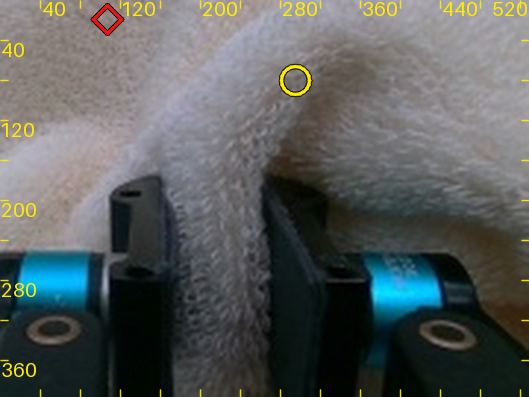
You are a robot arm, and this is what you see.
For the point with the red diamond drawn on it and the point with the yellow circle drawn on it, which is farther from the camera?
the point with the red diamond drawn on it
